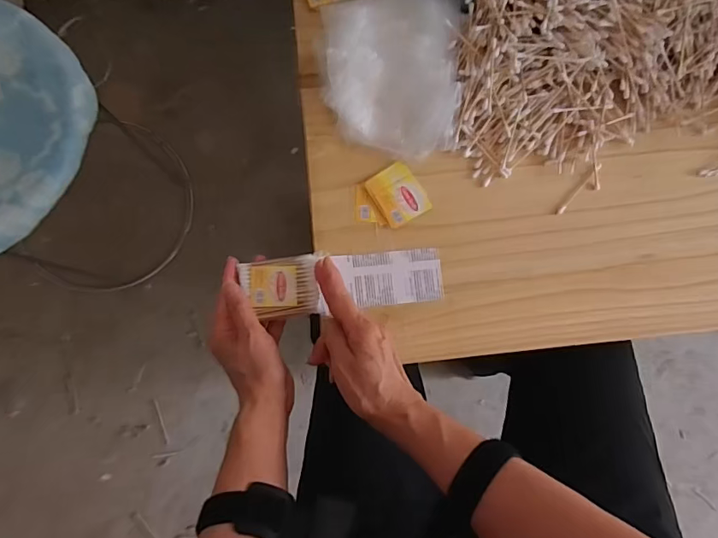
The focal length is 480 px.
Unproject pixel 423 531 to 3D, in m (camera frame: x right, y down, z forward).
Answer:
(0.058, 0.236, 0.430)

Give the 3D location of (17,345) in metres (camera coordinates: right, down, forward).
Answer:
(-0.617, 0.138, 0.864)

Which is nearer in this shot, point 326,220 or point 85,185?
point 326,220

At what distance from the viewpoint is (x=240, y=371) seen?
401mm

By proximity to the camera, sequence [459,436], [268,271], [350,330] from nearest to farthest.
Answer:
[459,436] < [350,330] < [268,271]

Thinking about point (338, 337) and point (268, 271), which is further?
point (268, 271)

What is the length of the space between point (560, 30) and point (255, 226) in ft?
2.202

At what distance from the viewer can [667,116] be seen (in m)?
0.507

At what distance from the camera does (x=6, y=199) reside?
1.748 ft

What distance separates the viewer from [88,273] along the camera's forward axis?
895 mm

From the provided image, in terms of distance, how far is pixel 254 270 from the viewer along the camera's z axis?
45.5cm

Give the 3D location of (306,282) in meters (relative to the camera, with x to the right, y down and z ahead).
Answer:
(-0.050, 0.012, 0.451)

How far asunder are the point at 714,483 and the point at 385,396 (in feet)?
2.991

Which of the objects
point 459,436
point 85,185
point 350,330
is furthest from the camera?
point 85,185

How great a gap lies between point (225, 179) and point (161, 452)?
53.7cm

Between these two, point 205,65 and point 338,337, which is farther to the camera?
point 205,65

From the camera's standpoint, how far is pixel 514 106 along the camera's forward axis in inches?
19.49

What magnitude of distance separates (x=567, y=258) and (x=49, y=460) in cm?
93.8

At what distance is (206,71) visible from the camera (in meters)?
0.947

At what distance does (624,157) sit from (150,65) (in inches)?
33.04

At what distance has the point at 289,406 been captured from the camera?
419 mm

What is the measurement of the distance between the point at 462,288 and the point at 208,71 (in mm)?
740

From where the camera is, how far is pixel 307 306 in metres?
0.447
